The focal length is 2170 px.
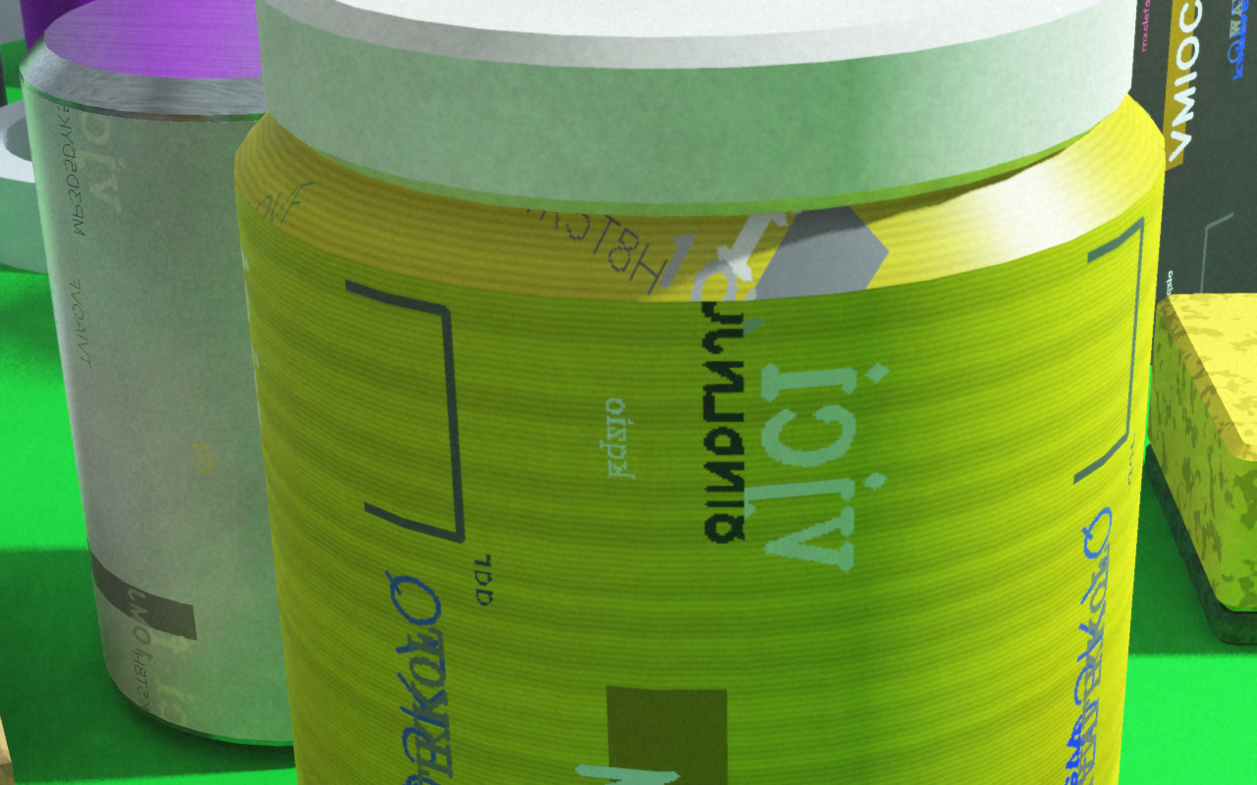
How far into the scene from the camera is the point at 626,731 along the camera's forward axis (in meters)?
0.189

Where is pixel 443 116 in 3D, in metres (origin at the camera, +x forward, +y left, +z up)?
(0.176, 0.015, 0.022)

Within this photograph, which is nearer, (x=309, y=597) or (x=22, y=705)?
(x=309, y=597)

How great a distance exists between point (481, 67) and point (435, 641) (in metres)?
0.053

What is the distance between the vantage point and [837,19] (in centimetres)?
17.3

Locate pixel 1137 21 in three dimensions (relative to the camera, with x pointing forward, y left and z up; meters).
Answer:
(0.432, -0.101, 0.074)

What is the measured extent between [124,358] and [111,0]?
6.3 cm

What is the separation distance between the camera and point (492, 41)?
0.172 m

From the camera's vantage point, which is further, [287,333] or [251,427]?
[251,427]

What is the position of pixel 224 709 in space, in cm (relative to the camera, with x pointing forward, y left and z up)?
(33.8, 6.3, -4.9)

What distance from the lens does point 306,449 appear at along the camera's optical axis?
0.651 feet

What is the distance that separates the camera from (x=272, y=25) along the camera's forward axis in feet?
0.627

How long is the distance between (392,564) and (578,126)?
46 millimetres

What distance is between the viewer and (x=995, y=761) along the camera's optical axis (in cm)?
19.9

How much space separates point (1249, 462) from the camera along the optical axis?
0.352 m

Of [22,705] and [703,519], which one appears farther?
[22,705]

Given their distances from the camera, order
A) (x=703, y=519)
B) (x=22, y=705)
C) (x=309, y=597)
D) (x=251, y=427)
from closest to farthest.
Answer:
(x=703, y=519) → (x=309, y=597) → (x=251, y=427) → (x=22, y=705)

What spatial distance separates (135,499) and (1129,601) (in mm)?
168

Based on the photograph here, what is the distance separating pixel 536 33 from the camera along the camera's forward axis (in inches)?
6.75

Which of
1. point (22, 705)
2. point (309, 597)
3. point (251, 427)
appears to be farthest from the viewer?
point (22, 705)

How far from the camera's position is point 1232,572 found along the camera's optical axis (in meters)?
0.361

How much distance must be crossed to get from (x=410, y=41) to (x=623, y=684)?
0.057m
